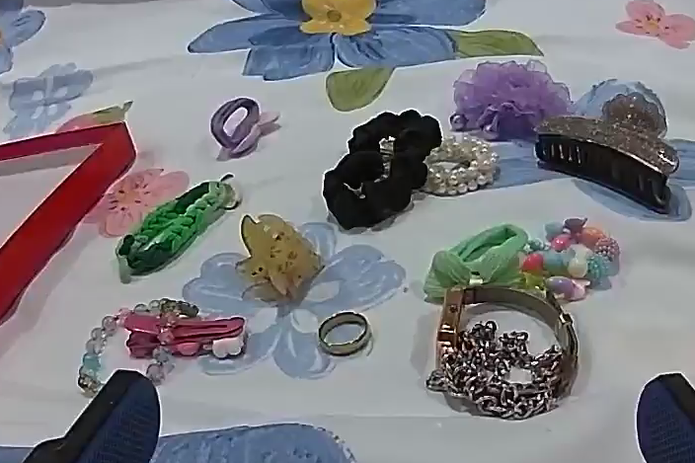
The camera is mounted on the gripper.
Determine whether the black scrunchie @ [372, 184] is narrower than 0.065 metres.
Yes.

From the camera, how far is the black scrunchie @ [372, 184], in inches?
13.0

